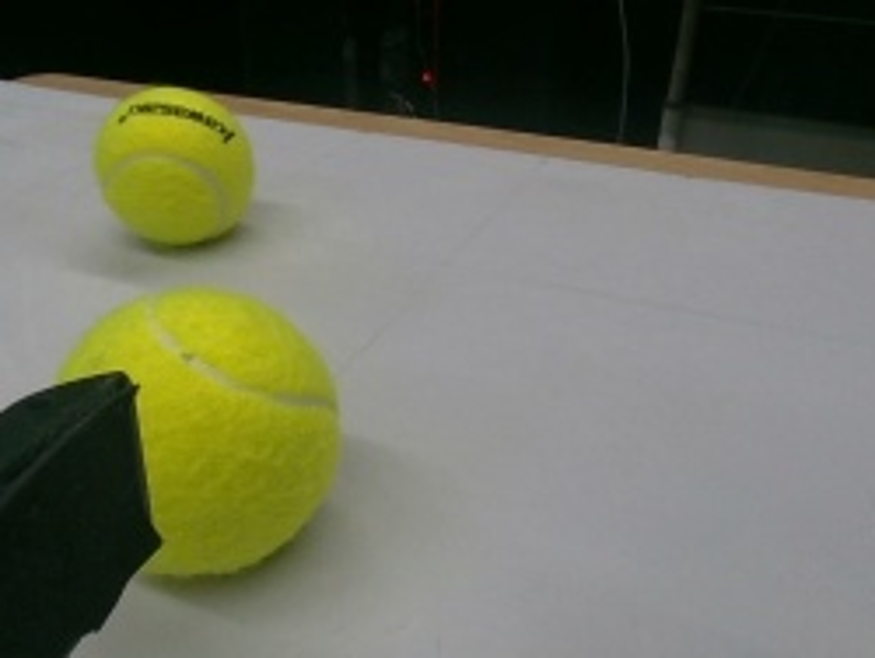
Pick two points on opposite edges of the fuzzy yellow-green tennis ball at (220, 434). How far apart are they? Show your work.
Actual size: about 6.2 cm
Edges: (159, 296), (273, 552)
Apparent size = sqrt((273 - 159)^2 + (552 - 296)^2) = 280 px
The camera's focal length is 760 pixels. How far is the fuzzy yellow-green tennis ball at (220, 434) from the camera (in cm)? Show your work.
Depth = focal length * actual size / apparent size = 760 * 6.2 / 280 = 16.8 cm
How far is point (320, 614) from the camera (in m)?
0.178
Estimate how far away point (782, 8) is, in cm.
141.2
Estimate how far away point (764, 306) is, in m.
0.297
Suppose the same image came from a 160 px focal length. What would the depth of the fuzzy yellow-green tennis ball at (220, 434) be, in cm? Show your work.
Depth = focal length * actual size / apparent size = 160 * 6.2 / 280 = 3.5 cm
